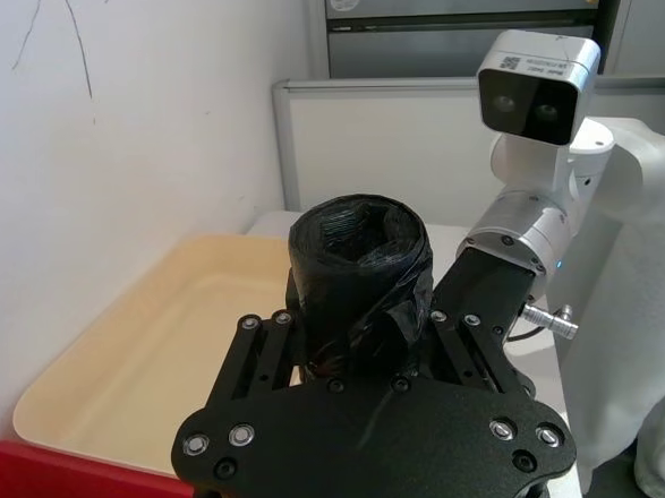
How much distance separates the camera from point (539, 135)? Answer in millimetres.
195 millimetres.
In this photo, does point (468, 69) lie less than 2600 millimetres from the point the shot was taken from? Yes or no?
Yes.
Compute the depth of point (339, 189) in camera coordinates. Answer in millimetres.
1007 millimetres.
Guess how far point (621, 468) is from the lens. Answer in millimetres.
1253 millimetres.
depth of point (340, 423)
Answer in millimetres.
118 millimetres.
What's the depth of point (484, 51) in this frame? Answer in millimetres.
1010 millimetres.
